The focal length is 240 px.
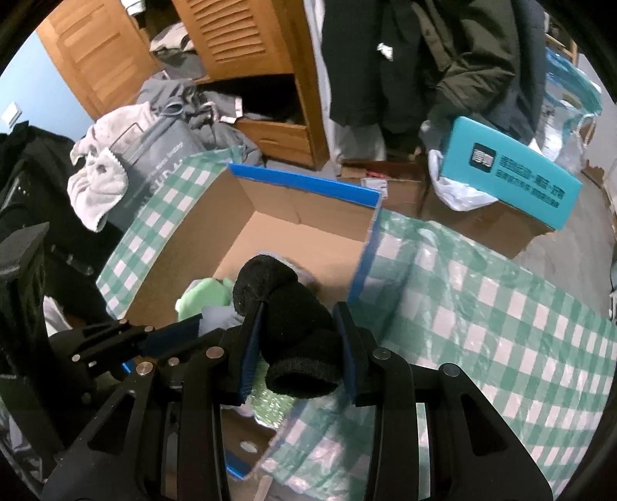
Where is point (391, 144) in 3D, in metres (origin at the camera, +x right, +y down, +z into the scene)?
(0.327, -0.369, 0.735)

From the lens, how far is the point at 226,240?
1.220 ft

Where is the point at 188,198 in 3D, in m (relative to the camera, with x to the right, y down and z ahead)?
(-0.243, -0.112, 0.477)

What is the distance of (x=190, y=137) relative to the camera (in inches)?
22.07

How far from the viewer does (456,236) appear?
0.28 m

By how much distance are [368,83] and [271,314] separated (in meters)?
0.52

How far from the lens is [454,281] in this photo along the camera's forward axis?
26.7 centimetres

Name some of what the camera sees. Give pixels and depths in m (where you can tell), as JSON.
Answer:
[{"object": "wooden wardrobe", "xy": [247, 42]}, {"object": "green-and-white checked cloth", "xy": [481, 300], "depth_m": 0.248}, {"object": "rolled black sock", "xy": [289, 304], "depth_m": 0.106}, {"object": "cardboard box", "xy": [301, 220], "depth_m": 0.364}]

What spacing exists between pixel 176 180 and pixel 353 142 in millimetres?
532

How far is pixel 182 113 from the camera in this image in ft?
1.68

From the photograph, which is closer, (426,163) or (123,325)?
(123,325)

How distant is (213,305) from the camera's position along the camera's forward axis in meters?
0.28

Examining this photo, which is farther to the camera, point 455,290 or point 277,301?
point 455,290

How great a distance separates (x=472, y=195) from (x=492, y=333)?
0.939ft

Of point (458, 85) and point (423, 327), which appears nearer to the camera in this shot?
point (423, 327)

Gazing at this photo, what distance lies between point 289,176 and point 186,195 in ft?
1.04

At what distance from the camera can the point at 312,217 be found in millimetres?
340

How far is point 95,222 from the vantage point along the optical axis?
379mm
